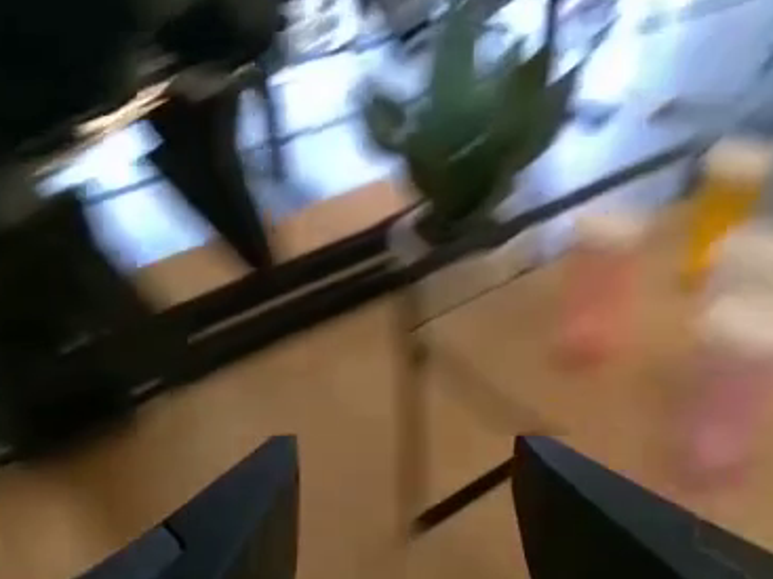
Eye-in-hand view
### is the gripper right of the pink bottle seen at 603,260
No.

